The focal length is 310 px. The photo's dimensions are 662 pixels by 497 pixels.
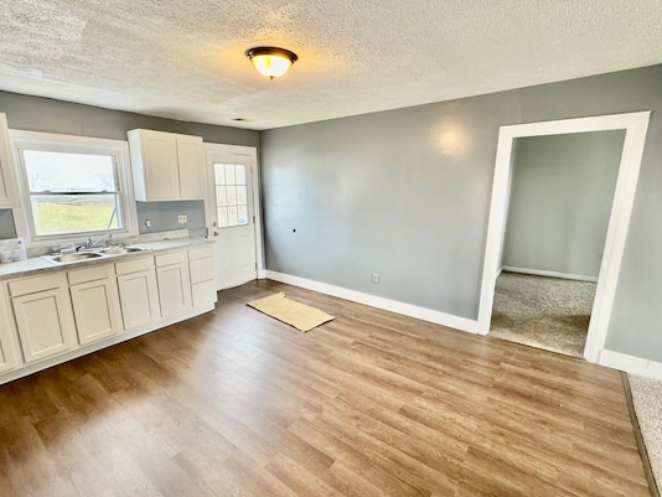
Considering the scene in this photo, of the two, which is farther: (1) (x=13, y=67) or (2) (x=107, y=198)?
(2) (x=107, y=198)

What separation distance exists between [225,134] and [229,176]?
612mm

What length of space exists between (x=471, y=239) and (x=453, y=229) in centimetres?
22

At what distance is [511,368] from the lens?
9.52ft

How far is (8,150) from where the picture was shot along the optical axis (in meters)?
2.44

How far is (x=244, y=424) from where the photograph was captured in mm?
2122

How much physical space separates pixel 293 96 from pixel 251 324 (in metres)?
2.54

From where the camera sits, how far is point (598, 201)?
531 centimetres

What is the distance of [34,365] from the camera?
256 cm

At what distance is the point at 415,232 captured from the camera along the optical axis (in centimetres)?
382

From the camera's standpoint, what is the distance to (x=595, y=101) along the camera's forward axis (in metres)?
2.74

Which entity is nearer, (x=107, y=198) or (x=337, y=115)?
(x=107, y=198)

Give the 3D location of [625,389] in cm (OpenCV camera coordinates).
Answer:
(231, 112, 264)

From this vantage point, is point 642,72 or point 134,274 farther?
point 134,274

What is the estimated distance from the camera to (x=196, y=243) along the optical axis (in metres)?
3.74

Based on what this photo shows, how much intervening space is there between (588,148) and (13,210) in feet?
24.9

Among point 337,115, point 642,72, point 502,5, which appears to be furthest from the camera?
point 337,115

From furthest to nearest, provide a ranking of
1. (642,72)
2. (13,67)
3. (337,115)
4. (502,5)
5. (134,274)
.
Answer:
(337,115)
(134,274)
(642,72)
(13,67)
(502,5)

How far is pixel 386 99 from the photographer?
3.33 m

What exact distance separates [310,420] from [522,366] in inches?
79.6

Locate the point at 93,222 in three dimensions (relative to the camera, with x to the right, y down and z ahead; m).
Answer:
(-2.69, -0.29, 3.35)

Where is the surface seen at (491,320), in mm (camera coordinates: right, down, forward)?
(1901, 866, 3892)

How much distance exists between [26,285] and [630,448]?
448 cm
